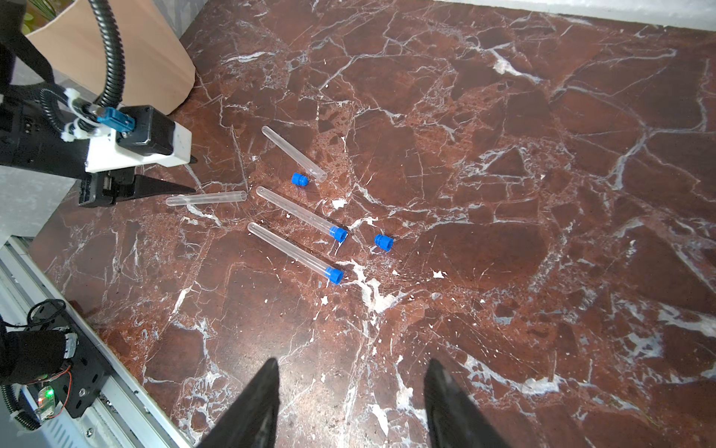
sensor-to-spot at column 352, row 67 distance: 42.6 cm
direct distance the spot at column 336, row 147–the spot at column 240, row 211: 17.6 cm
proximity winner the spot at column 210, row 413 vs the spot at column 88, row 236: the spot at column 210, row 413
front-most of the spot at column 336, row 147, the spot at column 619, row 341: the spot at column 619, row 341
the spot at column 619, row 341 ↔ the spot at column 210, row 413 distance: 45.5 cm
